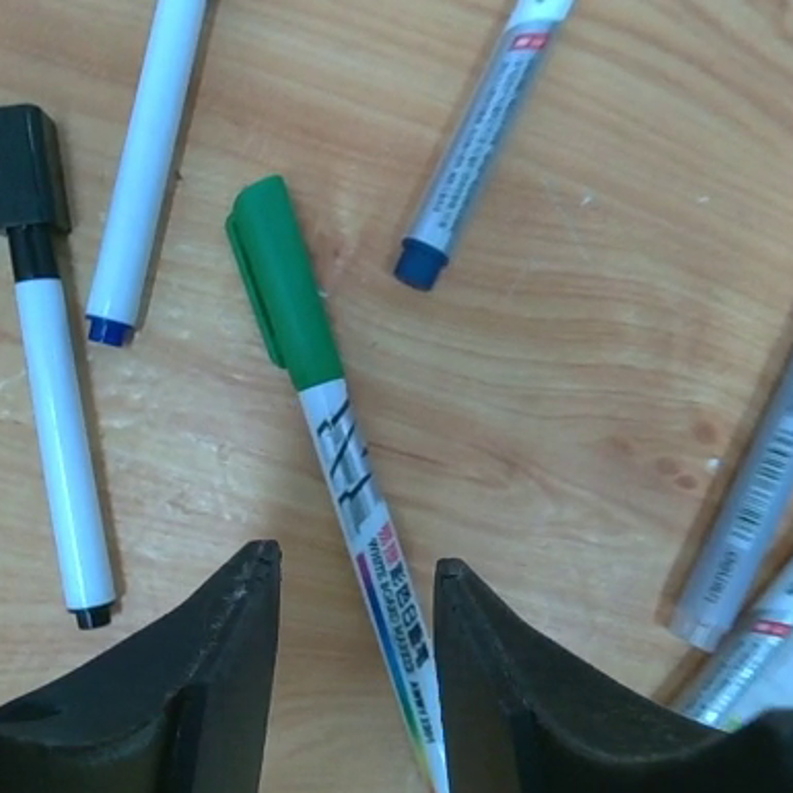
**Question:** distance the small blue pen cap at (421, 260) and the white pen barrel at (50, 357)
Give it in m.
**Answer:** 0.08

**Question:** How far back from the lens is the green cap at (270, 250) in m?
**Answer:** 0.16

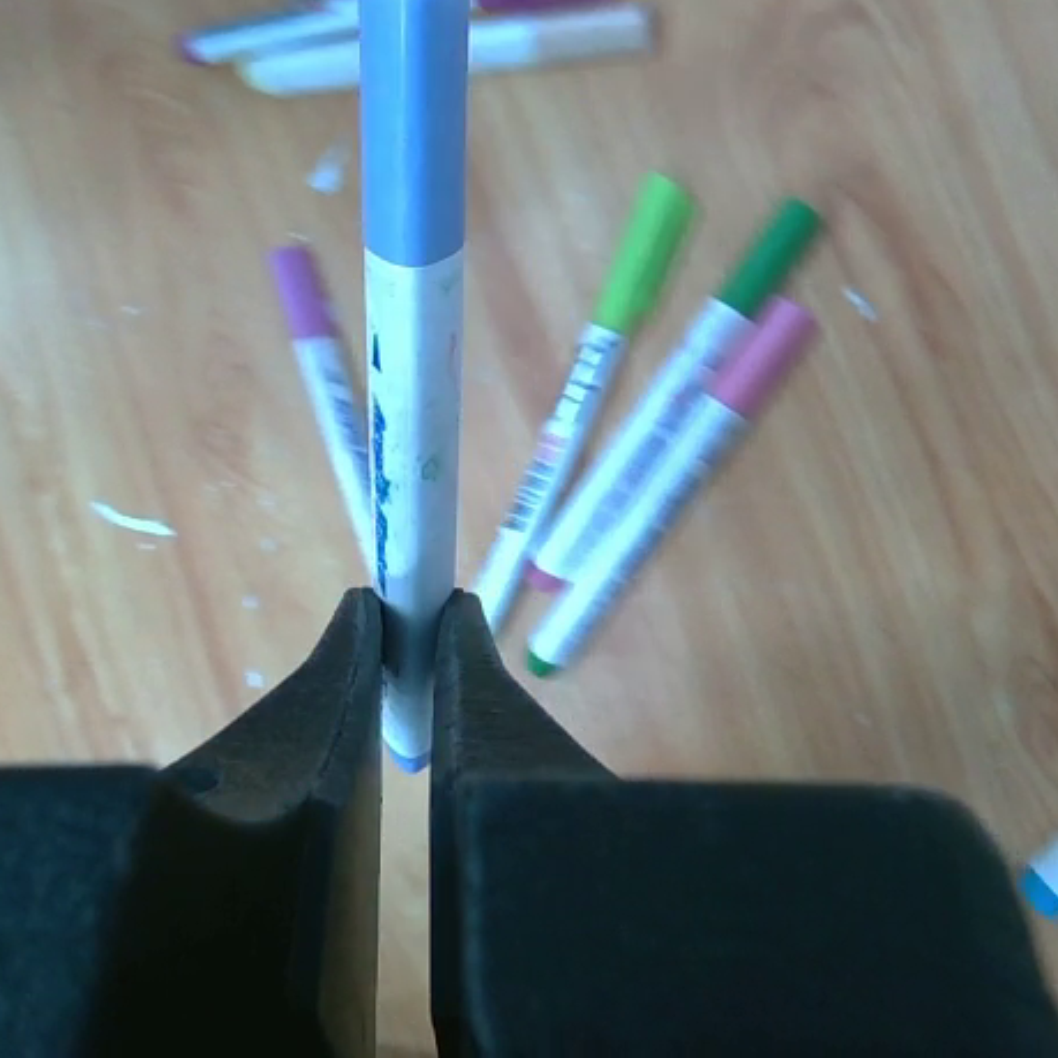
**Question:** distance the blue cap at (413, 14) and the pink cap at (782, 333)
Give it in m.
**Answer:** 0.16

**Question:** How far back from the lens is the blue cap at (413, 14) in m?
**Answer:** 0.09

